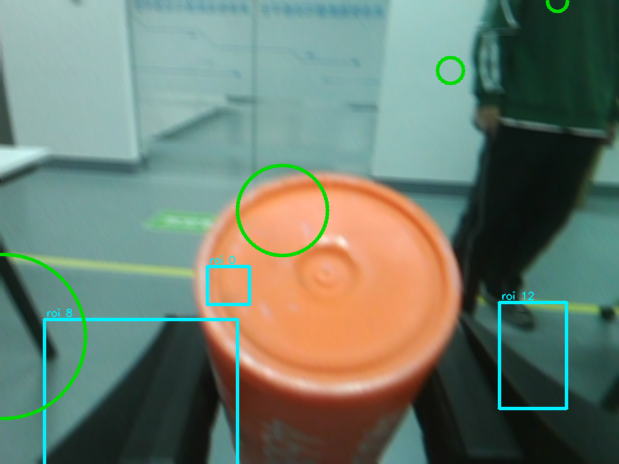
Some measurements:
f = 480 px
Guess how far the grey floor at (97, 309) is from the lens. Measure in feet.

6.2

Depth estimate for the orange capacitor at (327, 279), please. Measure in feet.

0.3

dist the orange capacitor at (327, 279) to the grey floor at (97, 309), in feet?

6.6

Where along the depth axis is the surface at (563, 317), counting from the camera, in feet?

6.4

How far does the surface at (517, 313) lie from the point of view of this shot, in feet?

6.4

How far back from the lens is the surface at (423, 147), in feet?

10.3

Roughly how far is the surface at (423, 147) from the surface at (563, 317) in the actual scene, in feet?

4.9

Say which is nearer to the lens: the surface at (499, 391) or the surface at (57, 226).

surface at (499, 391)

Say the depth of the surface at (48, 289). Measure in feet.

6.6

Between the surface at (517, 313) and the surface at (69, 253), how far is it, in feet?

6.7

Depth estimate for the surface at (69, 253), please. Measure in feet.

7.6

